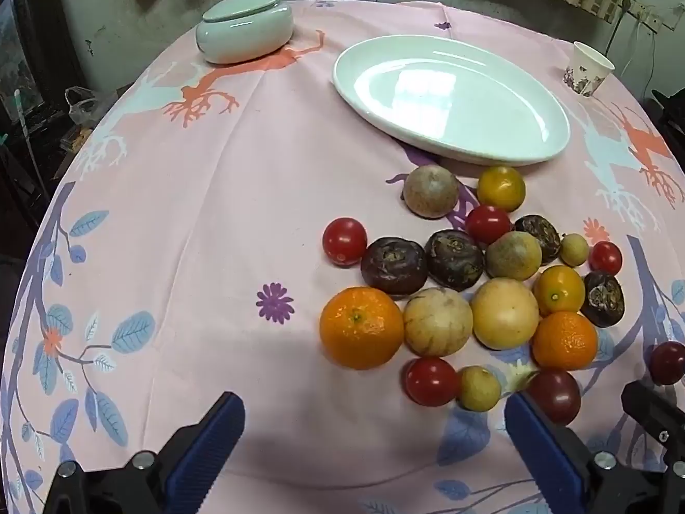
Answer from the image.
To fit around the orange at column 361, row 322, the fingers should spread 4.4 cm.
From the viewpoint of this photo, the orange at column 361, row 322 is 16.1 cm away.
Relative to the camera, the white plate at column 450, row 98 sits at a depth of 28.6 cm.
